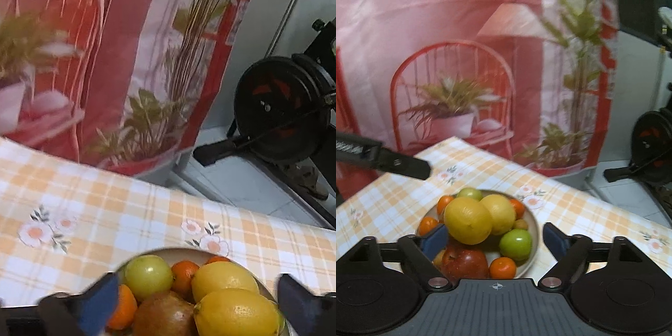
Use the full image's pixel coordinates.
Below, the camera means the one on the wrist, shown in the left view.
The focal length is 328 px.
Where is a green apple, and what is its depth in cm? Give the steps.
Location: (149, 278)
Edges: (126, 285), (169, 266)
Span in pixels = sqrt((169 - 126)^2 + (285 - 266)^2) = 47 px
Physical span: about 4.4 cm
Distance = focal length * physical span / span in pixels = 328 * 4.4 / 47 = 30.7 cm
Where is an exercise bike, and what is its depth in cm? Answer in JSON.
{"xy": [335, 124], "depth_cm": 125.7}
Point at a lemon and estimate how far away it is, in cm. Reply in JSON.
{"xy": [237, 323], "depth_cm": 21.5}
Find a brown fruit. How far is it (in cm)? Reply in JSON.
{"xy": [166, 330], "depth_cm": 23.9}
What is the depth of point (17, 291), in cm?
27.7
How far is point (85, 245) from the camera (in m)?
0.347
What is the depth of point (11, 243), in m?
0.312
